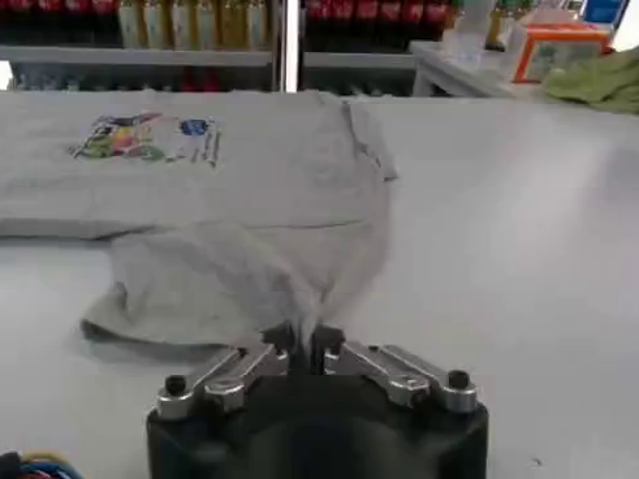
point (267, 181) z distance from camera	0.39 m
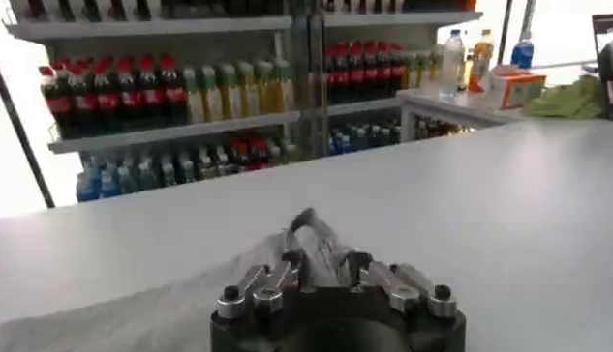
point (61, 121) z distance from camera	1.07 m
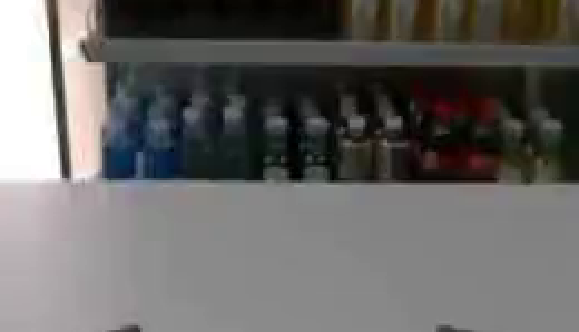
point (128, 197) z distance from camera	0.54 m
